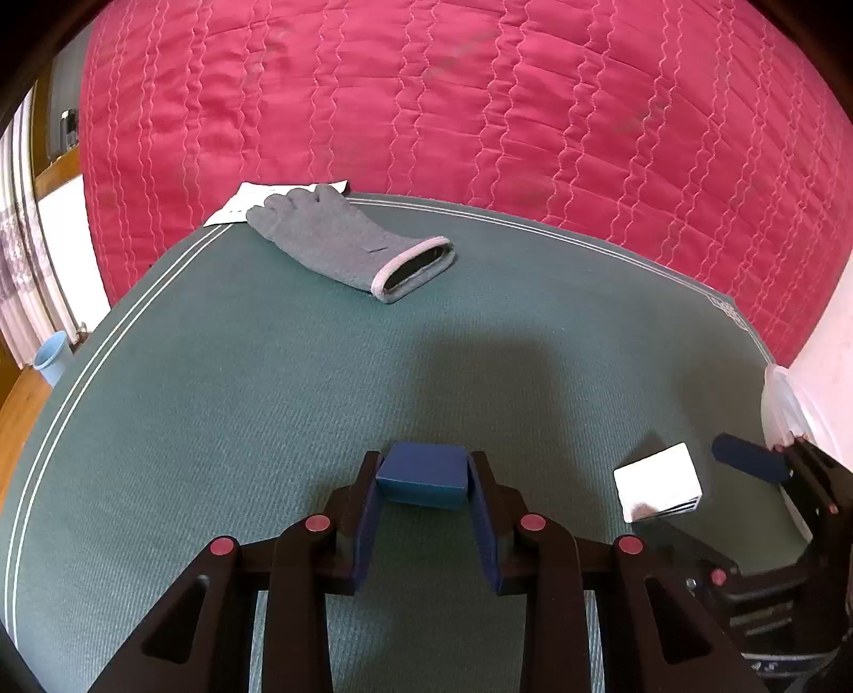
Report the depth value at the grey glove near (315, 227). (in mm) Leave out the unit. 232
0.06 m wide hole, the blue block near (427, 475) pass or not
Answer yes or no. Yes
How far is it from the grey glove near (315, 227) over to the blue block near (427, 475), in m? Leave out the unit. 0.215
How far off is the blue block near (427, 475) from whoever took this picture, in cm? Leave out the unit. 10.7
